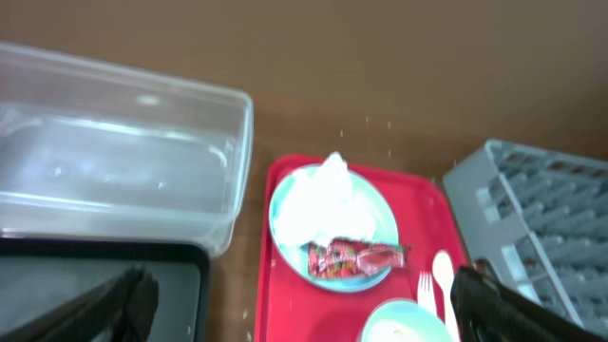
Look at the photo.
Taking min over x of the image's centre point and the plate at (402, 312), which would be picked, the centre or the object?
the centre
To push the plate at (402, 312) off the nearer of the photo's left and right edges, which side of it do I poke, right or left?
left
